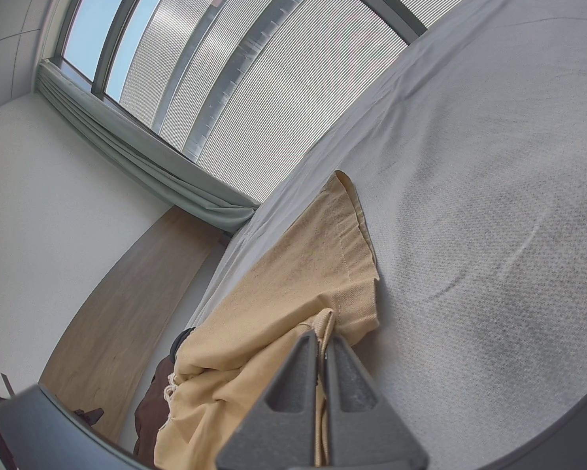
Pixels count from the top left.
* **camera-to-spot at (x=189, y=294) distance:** 104.3 centimeters.
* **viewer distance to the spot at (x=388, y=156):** 20.5 centimeters.
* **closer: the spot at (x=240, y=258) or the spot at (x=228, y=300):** The spot at (x=228, y=300).
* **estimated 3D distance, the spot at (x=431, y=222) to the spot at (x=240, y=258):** 54.7 centimeters.
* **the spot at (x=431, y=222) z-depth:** 10.7 centimeters.
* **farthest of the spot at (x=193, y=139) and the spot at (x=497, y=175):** The spot at (x=193, y=139).
